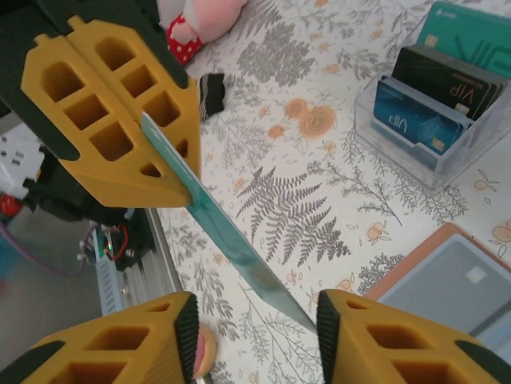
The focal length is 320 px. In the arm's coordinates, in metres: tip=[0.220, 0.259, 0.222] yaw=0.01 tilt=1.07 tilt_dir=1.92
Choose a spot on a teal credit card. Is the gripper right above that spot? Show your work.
Teal credit card: at (471, 35)
Where the gripper would land: (393, 345)
Gap right in the picture ≈ 0.116 m
Gap up in the picture ≈ 0.213 m
Picture right, in the arm's axes = (cos(yaw), sin(yaw)) = (cos(0.01), sin(0.01)) = (1.000, 0.010)
Picture up, in the arm's axes = (-sin(yaw), cos(yaw)) = (-0.010, 1.000)
Move = gap right · picture right + gap up · picture up = 0.116 · (1.000, 0.010) + 0.213 · (-0.010, 1.000) = (0.114, 0.214) m
New position = tip + move = (0.220, 0.259) + (0.114, 0.214) = (0.334, 0.473) m
Length of the move = √(0.114² + 0.214²) = 0.242 m
Lined up (within 0.02 m)? 0.242 ≥ 0.02, so no
